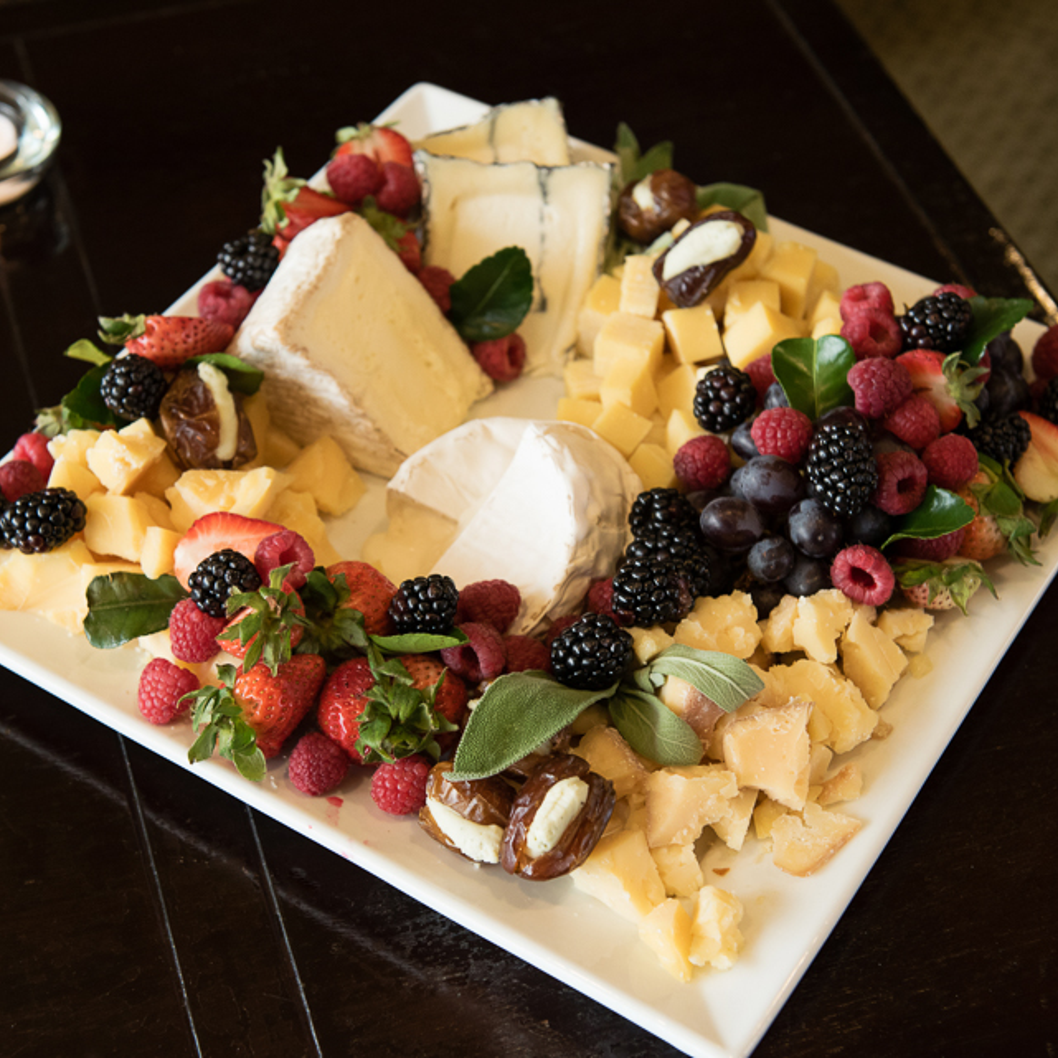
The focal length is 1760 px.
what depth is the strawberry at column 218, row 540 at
The depth is 58.9 cm.
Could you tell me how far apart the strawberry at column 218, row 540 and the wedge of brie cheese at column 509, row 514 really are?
Around 10.4 cm, point to point.
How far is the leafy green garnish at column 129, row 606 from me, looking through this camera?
Close to 58.8 cm.
